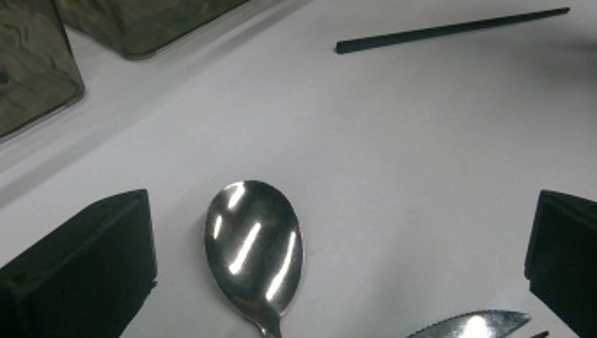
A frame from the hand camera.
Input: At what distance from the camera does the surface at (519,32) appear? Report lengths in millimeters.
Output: 298
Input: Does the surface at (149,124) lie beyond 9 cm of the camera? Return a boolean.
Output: True
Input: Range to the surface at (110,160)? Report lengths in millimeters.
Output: 168
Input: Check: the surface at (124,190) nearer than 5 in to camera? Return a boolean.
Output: False
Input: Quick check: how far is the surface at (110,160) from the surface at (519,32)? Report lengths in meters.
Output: 0.304
